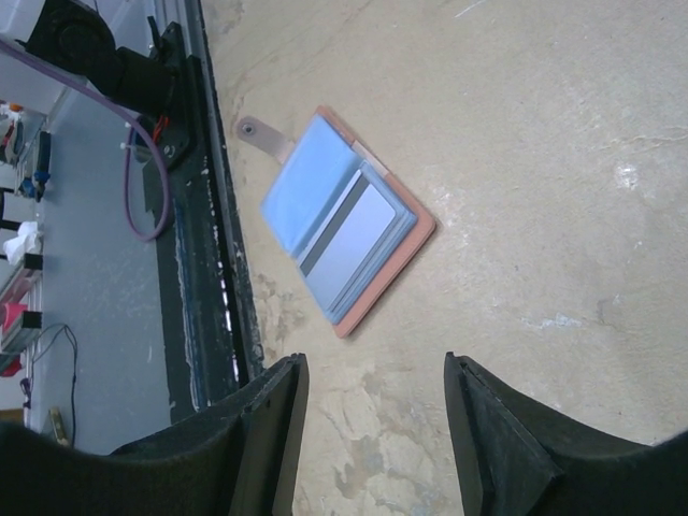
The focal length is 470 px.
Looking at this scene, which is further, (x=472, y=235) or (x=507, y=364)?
(x=472, y=235)

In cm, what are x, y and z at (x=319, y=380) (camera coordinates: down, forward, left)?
(8.9, 34.0, 1.7)

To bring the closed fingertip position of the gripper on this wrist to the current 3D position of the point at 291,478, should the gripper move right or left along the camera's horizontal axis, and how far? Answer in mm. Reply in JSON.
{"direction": "left", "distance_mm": 23}

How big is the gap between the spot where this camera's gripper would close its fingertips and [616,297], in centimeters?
13.5

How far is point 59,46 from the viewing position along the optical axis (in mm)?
468

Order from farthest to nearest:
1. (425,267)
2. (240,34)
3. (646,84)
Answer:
(240,34), (425,267), (646,84)

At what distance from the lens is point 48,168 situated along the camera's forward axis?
2.992 feet

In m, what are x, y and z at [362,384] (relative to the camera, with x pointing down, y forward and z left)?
(0.084, 0.310, -0.013)

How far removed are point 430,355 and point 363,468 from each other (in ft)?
0.296

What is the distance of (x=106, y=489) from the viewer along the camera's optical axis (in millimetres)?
46

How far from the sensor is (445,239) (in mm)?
281

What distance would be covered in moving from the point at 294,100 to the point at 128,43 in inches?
17.98

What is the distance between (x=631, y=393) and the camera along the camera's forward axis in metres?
0.198

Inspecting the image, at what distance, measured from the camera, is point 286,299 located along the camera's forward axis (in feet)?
1.250

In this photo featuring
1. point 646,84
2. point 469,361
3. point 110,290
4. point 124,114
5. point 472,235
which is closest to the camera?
point 469,361

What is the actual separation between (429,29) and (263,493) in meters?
0.310

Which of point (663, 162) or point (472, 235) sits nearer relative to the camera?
point (663, 162)

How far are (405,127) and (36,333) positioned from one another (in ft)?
2.530

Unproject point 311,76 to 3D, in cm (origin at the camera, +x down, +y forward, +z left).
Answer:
(-15.4, 40.1, 2.7)

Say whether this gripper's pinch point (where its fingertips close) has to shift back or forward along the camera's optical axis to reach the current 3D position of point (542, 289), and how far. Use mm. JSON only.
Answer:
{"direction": "forward", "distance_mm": 89}

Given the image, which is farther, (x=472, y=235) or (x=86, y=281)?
(x=86, y=281)

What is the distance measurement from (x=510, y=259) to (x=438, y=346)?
0.220 feet

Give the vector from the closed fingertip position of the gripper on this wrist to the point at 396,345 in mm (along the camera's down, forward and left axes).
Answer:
(18, 150, -24)

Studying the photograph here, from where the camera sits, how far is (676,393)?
18.6 cm

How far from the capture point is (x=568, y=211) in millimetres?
230

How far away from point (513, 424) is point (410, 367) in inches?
8.14

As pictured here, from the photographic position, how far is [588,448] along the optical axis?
0.067 meters
